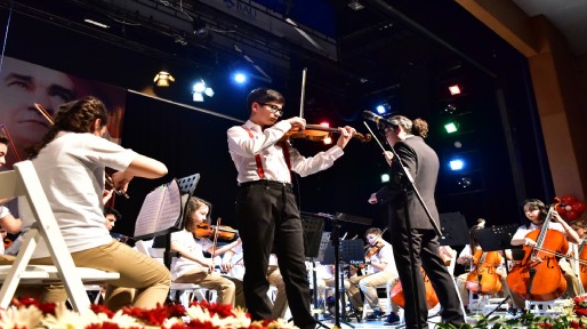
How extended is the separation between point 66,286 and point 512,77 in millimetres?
8655

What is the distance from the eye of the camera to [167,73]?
911 cm

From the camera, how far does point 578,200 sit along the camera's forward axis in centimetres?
791

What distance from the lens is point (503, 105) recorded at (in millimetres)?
9015

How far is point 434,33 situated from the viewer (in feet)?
22.4

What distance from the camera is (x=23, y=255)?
1666mm

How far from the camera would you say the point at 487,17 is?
23.7ft

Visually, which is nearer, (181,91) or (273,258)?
(273,258)

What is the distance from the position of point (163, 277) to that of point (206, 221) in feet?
11.3

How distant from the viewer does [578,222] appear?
22.3 feet

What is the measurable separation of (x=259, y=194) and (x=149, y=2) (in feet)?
20.9

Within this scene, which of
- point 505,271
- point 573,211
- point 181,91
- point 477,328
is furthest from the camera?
point 181,91

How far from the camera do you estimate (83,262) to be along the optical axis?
6.68 ft

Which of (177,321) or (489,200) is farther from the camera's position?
(489,200)

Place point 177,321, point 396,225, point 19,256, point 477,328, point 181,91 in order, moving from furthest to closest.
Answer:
point 181,91, point 396,225, point 477,328, point 19,256, point 177,321

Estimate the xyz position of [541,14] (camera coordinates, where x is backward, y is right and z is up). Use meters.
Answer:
(-8.53, 4.26, 2.58)

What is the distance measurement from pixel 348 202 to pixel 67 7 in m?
7.27

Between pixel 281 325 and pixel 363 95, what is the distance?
10.4m

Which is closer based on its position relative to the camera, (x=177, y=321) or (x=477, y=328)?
(x=177, y=321)

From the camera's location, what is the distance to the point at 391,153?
11.6 feet

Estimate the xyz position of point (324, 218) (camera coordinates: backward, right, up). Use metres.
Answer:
(-4.01, 0.25, -0.43)

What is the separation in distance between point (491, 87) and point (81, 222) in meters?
9.29

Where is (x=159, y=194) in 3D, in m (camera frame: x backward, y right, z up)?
(-3.23, -0.87, -0.19)
